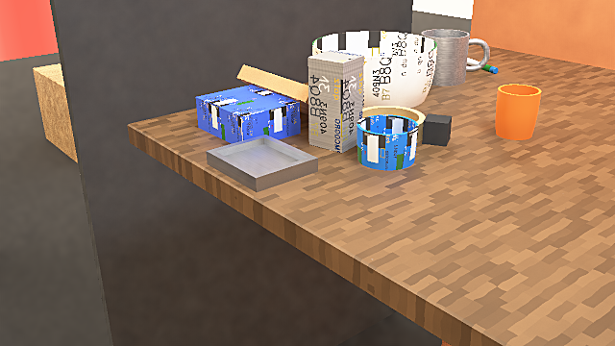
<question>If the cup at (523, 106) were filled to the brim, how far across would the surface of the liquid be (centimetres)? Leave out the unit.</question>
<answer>5</answer>
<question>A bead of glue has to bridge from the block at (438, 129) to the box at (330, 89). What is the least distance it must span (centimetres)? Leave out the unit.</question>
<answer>7</answer>
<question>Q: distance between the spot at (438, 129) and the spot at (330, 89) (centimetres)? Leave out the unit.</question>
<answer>14</answer>
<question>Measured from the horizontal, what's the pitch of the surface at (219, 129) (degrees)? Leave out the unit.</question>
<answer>90</answer>
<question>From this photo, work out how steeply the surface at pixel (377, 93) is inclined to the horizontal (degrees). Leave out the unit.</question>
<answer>79</answer>
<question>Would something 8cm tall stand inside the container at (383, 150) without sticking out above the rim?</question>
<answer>no</answer>
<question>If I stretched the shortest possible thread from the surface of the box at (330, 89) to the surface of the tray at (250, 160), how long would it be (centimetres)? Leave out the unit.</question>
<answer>4</answer>
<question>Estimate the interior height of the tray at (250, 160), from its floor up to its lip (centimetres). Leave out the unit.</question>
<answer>1</answer>
